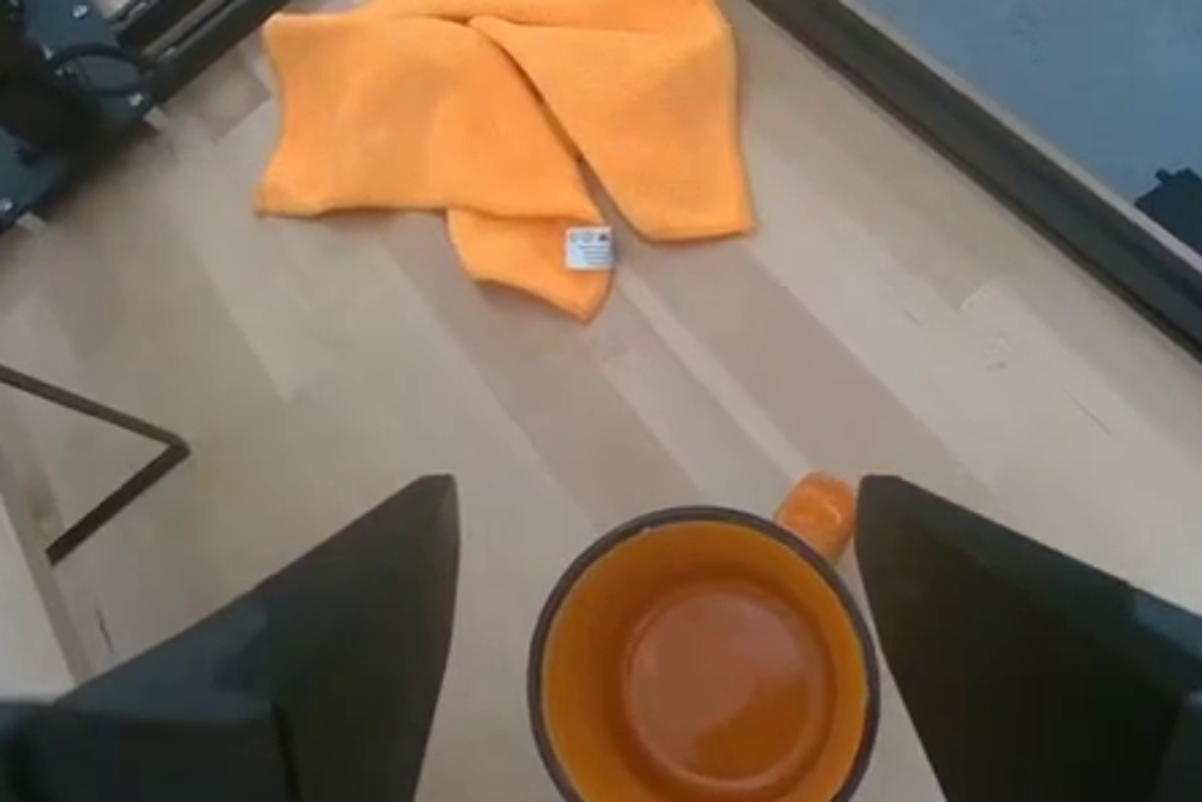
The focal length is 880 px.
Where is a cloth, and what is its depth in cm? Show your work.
Pixel: (538, 58)
Edges: (347, 207), (728, 27)
Size in the image = √((728 − 347)² + (207 − 27)²) = 421 px
Real size ≈ 22.9 cm
Distance from the camera = focal length × real size / size in the image = 880 × 22.9 / 421 = 47.9 cm
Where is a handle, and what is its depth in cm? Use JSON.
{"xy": [817, 514], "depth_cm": 30.8}
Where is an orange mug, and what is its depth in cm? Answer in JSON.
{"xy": [700, 644], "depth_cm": 36.0}
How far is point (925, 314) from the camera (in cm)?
39.6
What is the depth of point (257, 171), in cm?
53.5
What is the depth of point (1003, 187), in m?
0.398
